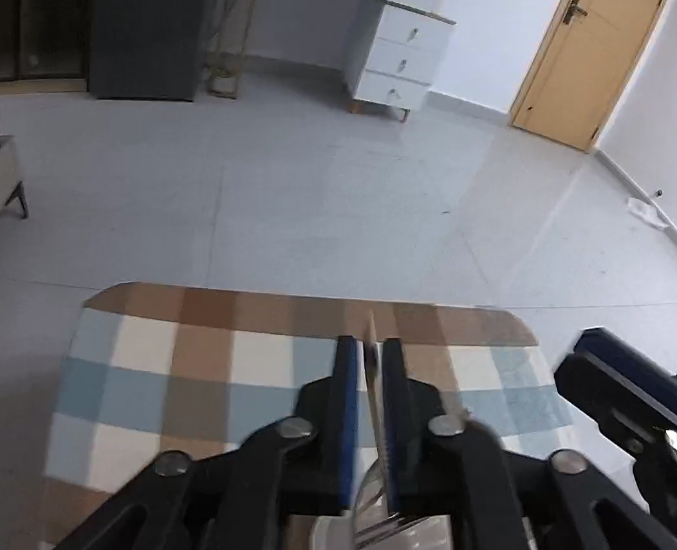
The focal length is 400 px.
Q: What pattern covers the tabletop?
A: A checked plaid pattern
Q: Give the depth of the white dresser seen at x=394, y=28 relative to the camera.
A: I'd say 55.5 inches.
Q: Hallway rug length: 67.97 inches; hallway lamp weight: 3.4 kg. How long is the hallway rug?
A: The hallway rug is 67.97 inches long.
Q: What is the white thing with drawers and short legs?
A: A small dresser
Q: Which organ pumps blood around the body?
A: The heart
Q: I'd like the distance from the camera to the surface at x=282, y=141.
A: 55.6 inches or so.
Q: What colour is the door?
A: The door is light tan, like pale wood.
